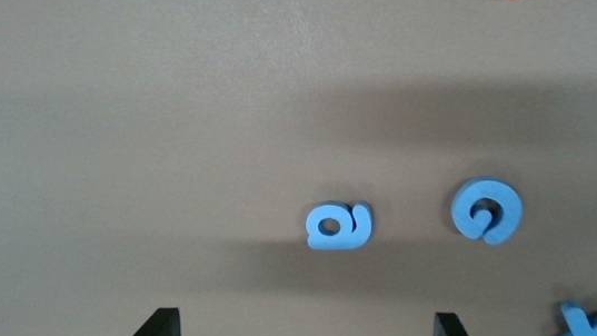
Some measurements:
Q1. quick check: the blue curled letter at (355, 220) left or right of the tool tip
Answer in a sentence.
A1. The lateral correction needed for the blue curled letter at (355, 220) is to the right.

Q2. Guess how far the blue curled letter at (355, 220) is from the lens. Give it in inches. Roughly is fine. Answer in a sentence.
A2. The blue curled letter at (355, 220) is at a depth of 9 inches.

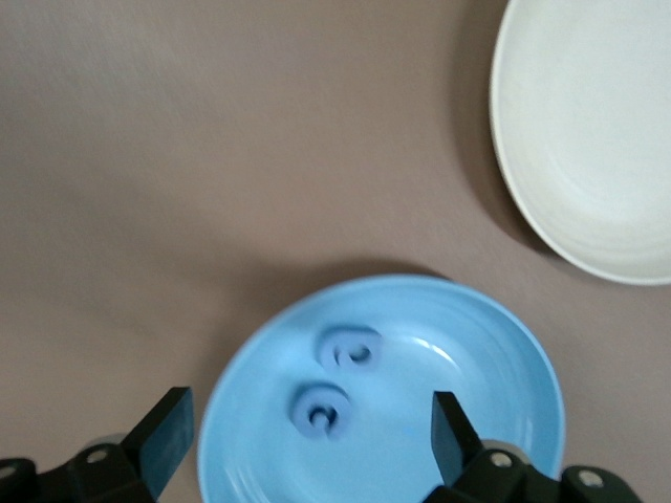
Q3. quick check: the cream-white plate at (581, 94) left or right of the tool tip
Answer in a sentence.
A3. The lateral correction needed for the cream-white plate at (581, 94) is to the right.

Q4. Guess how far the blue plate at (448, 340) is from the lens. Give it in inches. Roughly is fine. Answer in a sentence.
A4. The blue plate at (448, 340) is at a depth of 9 inches.

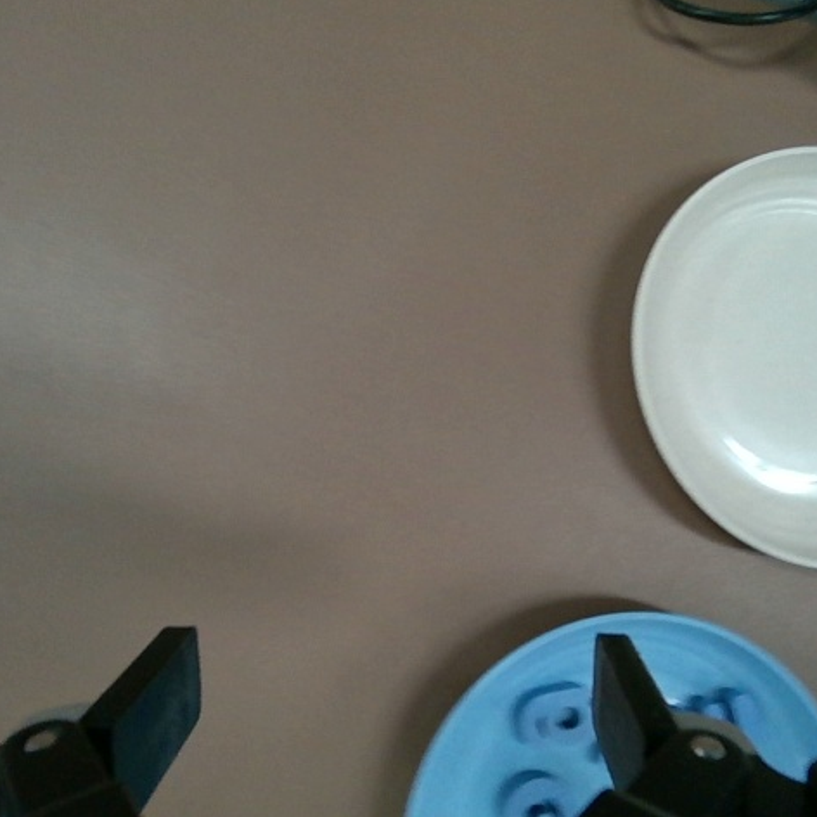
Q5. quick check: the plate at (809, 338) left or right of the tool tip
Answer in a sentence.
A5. The lateral correction needed for the plate at (809, 338) is to the right.

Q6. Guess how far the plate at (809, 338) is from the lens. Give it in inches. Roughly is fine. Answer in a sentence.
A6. The plate at (809, 338) is at a depth of 13 inches.

